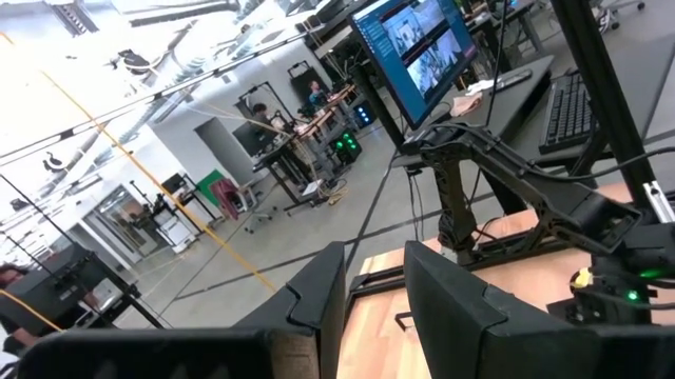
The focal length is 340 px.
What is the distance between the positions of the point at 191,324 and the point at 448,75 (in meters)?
3.936

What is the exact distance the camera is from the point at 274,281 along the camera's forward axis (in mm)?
3632

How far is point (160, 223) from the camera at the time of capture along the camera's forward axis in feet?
19.088

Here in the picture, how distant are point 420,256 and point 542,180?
48.1 cm

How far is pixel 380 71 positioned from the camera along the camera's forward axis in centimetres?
106.9

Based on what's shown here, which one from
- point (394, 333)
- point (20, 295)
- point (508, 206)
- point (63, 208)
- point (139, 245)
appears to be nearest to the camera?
point (394, 333)

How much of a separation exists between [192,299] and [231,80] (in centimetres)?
345.1

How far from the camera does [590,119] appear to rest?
901mm

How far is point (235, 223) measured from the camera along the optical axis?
19.380 ft

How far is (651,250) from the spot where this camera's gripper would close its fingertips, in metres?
0.447

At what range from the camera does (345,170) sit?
5426 mm

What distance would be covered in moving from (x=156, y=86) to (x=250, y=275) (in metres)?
3.153

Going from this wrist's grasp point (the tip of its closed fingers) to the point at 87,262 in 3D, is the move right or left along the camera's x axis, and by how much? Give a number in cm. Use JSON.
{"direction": "left", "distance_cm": 181.7}

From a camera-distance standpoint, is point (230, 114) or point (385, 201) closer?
point (385, 201)

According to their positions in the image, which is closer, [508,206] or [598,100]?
[598,100]

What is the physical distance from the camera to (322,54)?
19.290 feet

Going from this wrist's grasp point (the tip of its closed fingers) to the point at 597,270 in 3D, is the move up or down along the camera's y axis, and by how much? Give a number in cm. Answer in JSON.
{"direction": "down", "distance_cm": 8.4}

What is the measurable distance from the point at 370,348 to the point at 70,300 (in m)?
2.547

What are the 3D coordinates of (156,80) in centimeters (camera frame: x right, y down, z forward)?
(-272.0, -166.8, 501.5)

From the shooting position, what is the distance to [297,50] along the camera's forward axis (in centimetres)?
584.9

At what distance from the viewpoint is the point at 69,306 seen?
2.367 m

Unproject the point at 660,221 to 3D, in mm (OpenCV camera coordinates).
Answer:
(560, 50, 589)

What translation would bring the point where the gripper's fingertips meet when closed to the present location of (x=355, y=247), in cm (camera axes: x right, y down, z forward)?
(13.8, 49.9, 310.2)

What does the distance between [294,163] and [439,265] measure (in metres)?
5.133

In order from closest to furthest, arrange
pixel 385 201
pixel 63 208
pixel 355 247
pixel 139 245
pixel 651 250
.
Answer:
pixel 651 250 < pixel 355 247 < pixel 385 201 < pixel 63 208 < pixel 139 245

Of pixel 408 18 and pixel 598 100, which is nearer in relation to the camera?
pixel 598 100

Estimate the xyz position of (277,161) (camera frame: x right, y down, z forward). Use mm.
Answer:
(-918, -461, 5035)
